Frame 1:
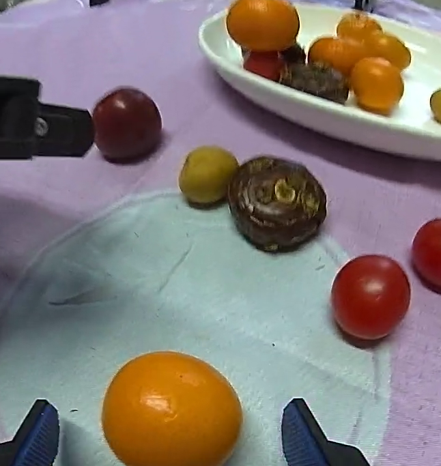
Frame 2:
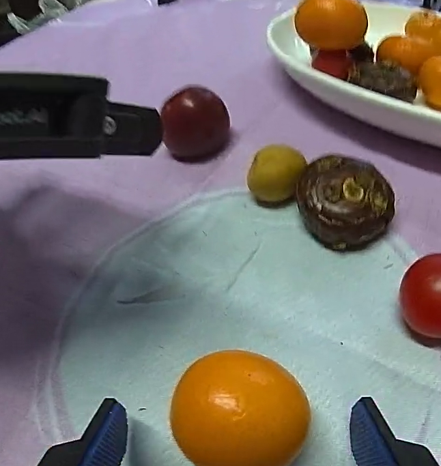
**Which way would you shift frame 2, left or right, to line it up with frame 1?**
Left

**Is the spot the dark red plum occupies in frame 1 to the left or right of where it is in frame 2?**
Left

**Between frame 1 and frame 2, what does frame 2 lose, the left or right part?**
Right

